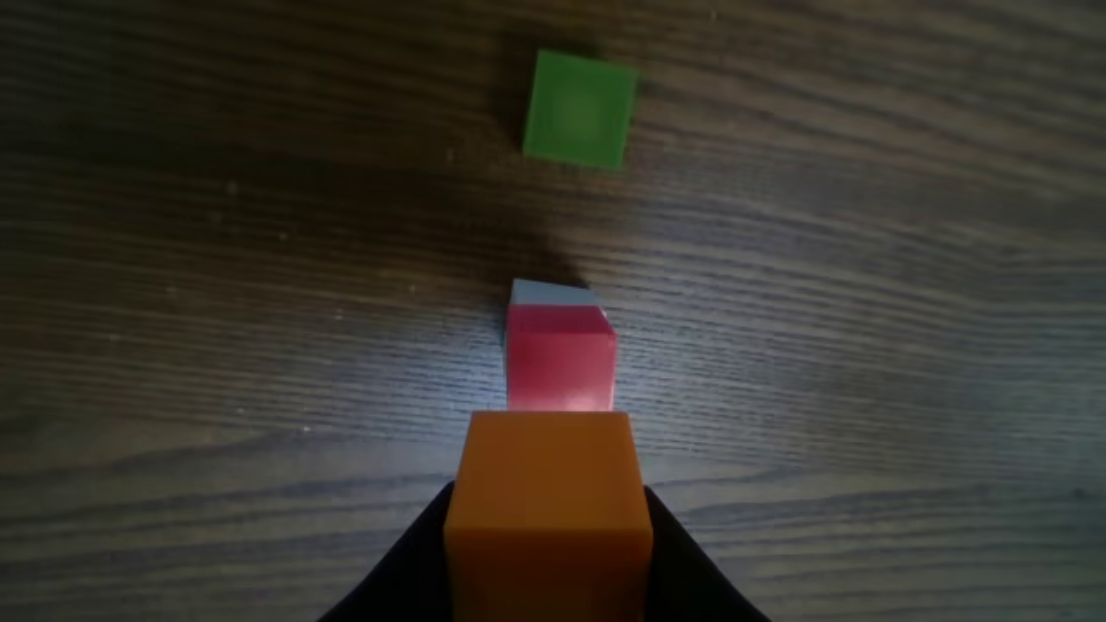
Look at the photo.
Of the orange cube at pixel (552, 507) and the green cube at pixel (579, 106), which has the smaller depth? It's the orange cube.
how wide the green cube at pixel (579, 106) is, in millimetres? I'd estimate 26 millimetres.
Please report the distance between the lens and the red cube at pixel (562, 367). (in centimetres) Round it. Maybe 14 centimetres.
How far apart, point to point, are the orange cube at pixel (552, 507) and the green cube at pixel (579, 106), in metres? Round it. I get 0.11 metres.
